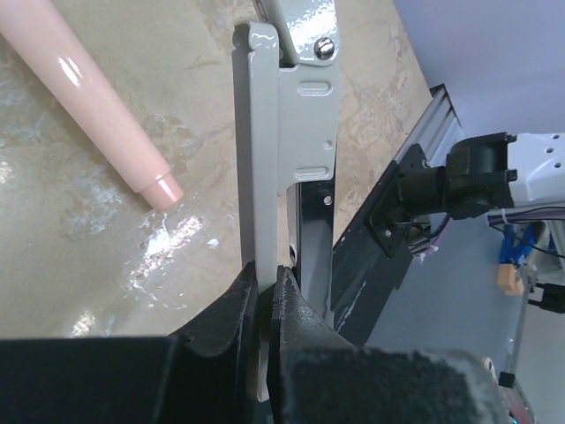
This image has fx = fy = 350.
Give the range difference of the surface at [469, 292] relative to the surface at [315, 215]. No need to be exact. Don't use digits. fifty-one centimetres
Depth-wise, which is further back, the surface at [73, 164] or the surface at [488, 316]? the surface at [488, 316]
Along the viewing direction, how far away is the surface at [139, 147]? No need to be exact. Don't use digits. twenty-three centimetres
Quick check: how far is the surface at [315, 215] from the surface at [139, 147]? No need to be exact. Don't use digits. sixteen centimetres
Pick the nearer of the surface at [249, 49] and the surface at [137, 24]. the surface at [249, 49]
